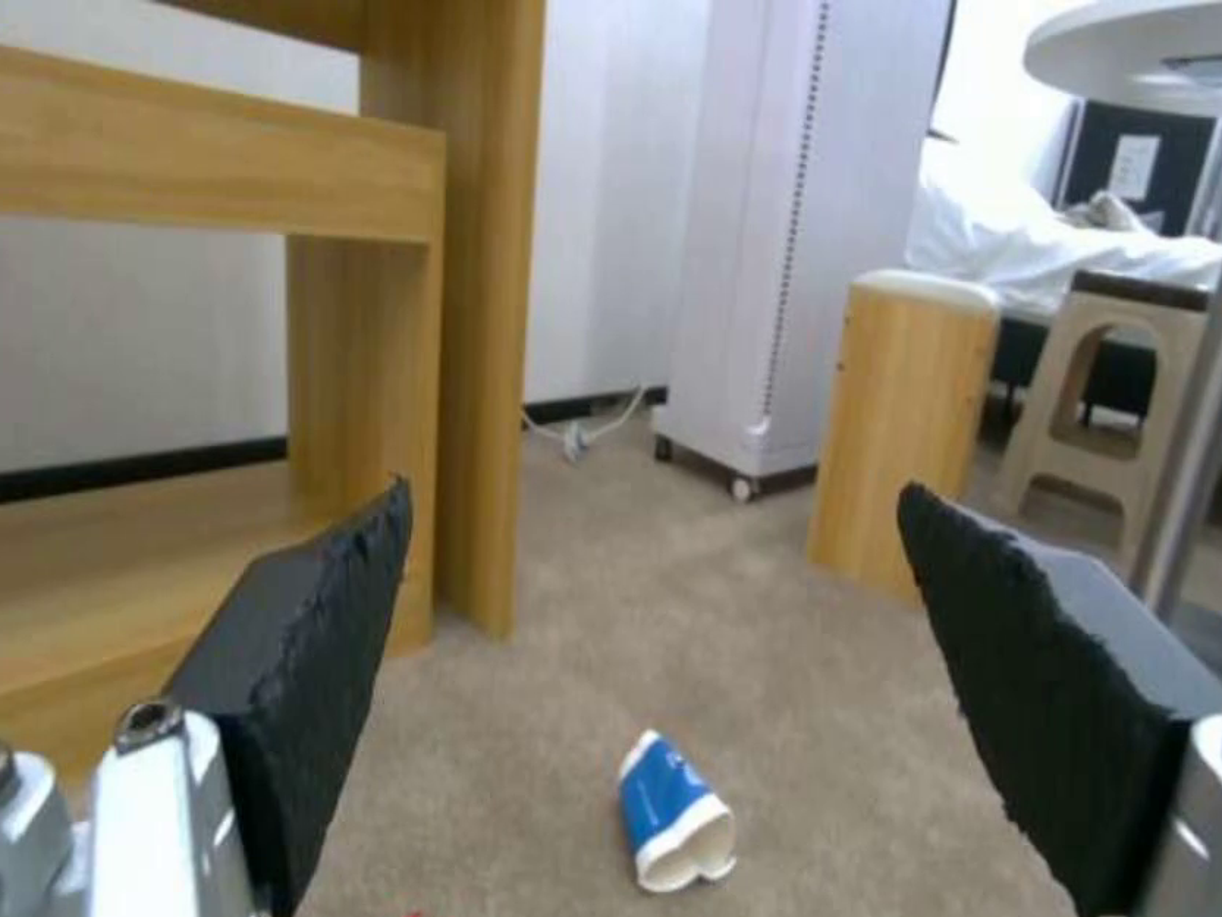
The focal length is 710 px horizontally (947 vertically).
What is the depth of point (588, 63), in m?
1.620
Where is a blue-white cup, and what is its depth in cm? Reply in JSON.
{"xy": [672, 813], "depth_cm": 64.0}
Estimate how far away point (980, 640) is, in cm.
11.1
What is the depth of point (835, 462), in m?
1.230
